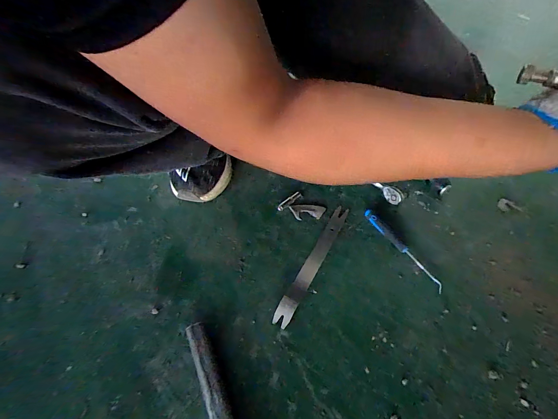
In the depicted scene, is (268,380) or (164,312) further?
(164,312)

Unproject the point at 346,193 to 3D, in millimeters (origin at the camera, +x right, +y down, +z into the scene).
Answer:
(122, -28, 544)

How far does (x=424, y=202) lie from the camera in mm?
546

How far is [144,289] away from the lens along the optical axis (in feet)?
1.315

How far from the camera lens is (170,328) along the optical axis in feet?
1.225

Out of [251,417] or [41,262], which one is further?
[41,262]

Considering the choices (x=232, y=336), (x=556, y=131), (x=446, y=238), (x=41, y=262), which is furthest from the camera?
(x=446, y=238)

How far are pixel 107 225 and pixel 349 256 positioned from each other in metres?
0.369

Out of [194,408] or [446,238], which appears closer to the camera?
[194,408]

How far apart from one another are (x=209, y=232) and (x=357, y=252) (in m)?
0.233

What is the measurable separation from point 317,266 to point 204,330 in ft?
0.581

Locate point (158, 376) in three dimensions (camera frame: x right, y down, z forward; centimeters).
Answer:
(-13.5, 18.6, 33.7)

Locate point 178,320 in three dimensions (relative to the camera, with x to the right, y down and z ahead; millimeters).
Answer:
(-126, 139, 379)

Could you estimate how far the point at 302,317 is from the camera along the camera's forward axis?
391mm

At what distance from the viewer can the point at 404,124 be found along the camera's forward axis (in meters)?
0.261

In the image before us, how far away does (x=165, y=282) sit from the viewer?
0.414 meters

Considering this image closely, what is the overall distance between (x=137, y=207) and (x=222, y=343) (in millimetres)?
266

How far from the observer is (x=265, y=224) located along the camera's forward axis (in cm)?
49.0

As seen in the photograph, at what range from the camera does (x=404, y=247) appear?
1.530 ft

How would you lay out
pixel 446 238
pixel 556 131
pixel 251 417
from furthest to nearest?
pixel 446 238 → pixel 251 417 → pixel 556 131

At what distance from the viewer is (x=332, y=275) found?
1.437 ft

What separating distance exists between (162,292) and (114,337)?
7.2 centimetres

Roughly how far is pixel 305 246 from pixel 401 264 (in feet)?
0.480
